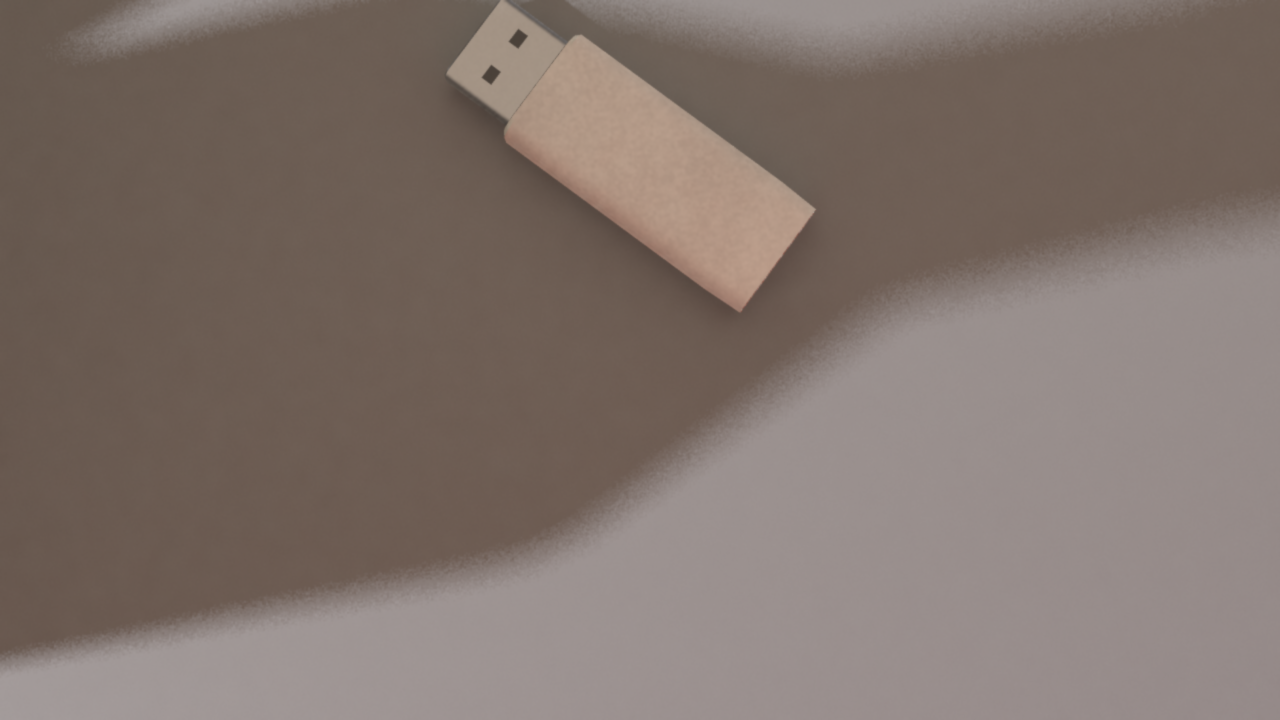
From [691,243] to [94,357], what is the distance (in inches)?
3.39

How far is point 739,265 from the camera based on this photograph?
0.342 metres

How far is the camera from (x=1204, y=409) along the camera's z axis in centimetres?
35.0

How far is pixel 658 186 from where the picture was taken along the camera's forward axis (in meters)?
0.343

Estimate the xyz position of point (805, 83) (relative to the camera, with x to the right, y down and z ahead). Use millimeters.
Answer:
(24, -39, 353)

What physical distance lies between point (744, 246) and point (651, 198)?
14 millimetres

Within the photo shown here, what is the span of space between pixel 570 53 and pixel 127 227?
0.223ft

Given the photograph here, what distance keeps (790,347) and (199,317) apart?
0.084m

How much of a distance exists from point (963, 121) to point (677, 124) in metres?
0.042

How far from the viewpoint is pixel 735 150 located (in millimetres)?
344

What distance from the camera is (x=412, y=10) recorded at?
1.161 ft

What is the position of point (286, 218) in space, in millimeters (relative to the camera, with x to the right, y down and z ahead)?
(-50, -20, 352)

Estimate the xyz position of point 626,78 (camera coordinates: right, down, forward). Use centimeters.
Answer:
(-0.2, -3.9, 34.4)

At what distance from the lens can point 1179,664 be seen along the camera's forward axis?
0.348 meters

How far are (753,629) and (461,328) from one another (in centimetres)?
5.9

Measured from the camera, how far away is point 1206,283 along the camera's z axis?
35.2 centimetres

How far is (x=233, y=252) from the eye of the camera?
35.2 centimetres

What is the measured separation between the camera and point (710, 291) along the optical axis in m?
0.347
